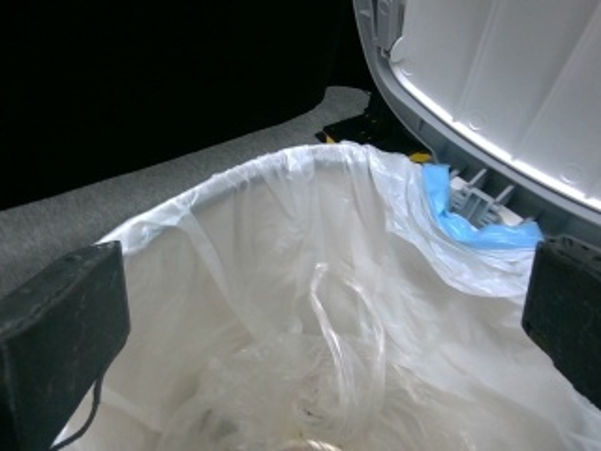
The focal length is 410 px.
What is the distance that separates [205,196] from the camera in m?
0.190

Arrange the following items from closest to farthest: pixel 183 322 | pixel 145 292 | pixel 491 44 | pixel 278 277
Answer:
pixel 491 44 < pixel 145 292 < pixel 183 322 < pixel 278 277

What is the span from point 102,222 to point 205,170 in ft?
1.192

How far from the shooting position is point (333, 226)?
239 mm

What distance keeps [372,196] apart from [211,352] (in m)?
0.133

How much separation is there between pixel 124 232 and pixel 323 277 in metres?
0.124

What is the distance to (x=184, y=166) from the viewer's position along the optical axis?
1.347 meters

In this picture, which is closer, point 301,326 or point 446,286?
point 446,286

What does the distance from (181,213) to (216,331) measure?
0.090 metres

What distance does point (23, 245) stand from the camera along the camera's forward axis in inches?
43.14

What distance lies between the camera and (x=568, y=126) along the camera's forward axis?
0.519 feet

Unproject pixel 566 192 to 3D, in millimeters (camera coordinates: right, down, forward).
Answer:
(110, -14, 172)

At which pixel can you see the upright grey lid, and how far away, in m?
[549, 104], 0.159 m

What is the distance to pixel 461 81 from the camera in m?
0.182

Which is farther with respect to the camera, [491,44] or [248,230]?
[248,230]

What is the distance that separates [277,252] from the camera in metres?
0.242

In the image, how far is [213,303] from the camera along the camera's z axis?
22.9 cm

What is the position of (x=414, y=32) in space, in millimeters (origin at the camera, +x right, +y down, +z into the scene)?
(51, -87, 186)
